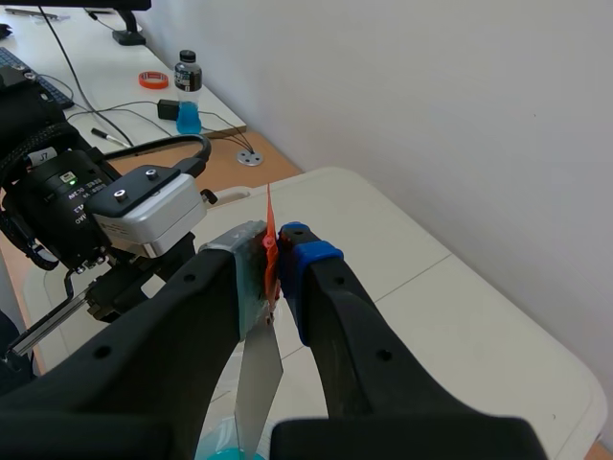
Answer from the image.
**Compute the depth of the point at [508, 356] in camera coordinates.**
49.1cm

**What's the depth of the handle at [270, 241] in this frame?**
12.2cm

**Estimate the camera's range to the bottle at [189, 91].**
100.0cm

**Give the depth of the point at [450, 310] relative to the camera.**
52.9cm

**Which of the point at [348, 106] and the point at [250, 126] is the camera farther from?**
the point at [250, 126]

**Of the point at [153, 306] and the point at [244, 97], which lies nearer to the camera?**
the point at [153, 306]

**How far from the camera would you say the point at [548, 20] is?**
52.3cm

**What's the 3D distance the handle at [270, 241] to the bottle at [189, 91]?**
100.3cm

